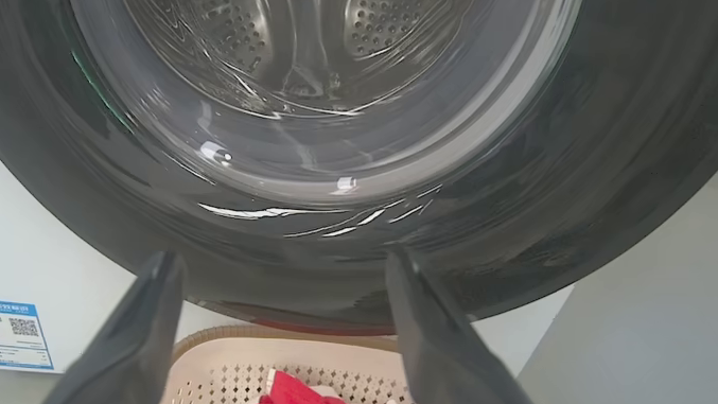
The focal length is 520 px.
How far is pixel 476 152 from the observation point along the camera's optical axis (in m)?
0.395

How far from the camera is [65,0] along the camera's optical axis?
0.315 m

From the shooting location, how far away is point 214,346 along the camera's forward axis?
1.677 feet

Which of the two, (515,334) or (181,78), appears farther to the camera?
(515,334)

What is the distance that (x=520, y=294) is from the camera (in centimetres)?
39.5

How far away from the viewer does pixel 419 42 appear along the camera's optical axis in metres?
0.406

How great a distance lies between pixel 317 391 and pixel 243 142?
28.0cm

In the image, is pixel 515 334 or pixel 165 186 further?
pixel 515 334

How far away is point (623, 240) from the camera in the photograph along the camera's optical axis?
361 mm

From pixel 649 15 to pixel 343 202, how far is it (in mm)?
229

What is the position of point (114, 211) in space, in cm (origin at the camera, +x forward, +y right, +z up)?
(37.1, -18.4, -0.8)

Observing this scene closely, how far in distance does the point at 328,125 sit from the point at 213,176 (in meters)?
0.107

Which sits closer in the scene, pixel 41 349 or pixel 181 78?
pixel 181 78

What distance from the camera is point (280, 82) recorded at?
42.6cm

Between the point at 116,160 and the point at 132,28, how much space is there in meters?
0.101

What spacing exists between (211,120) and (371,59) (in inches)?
5.44

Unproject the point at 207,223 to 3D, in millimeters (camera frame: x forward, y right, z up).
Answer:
(394, -118, -17)

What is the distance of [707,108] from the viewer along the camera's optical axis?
303 mm

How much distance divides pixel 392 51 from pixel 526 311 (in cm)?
31.2

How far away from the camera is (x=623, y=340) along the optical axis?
0.804 m

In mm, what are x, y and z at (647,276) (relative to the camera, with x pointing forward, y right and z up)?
(937, 475, -122)
